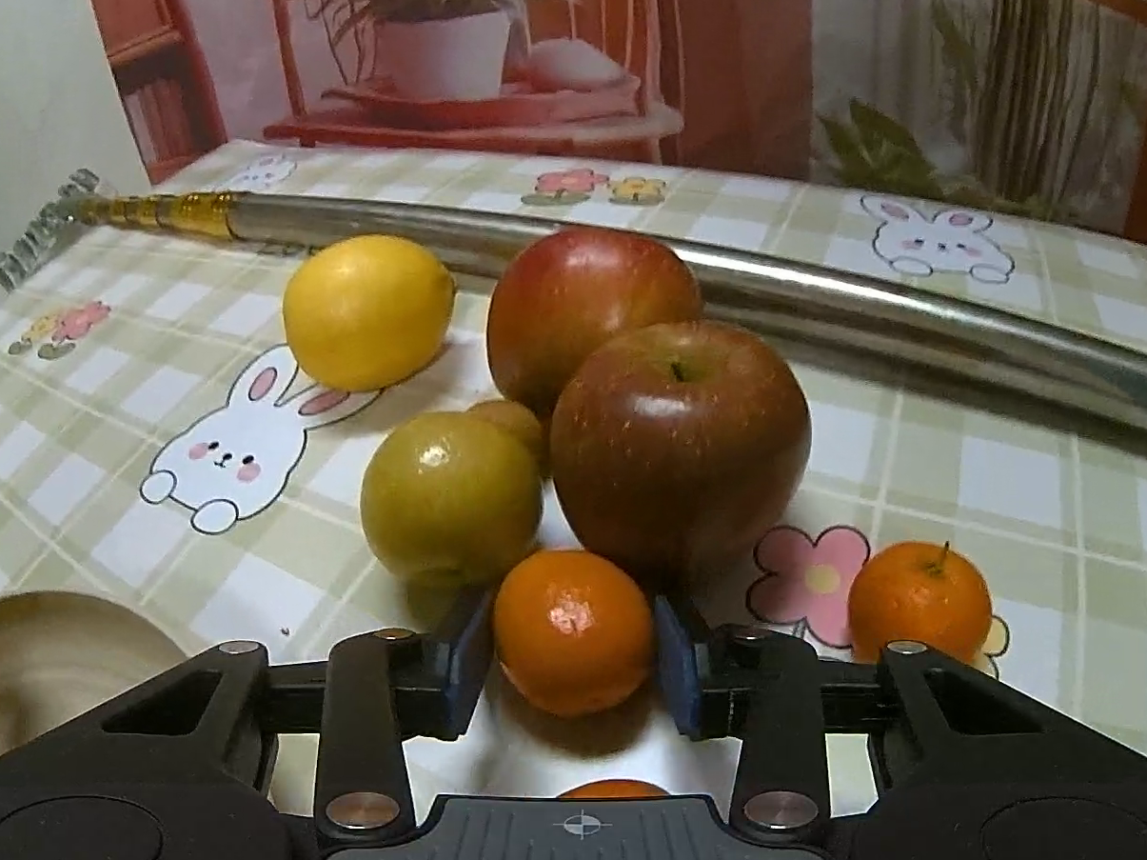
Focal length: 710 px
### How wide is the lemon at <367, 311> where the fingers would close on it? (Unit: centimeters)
around 6.3 cm

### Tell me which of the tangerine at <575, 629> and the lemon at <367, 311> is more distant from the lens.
the lemon

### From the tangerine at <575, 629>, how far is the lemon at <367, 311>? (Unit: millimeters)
around 136 mm

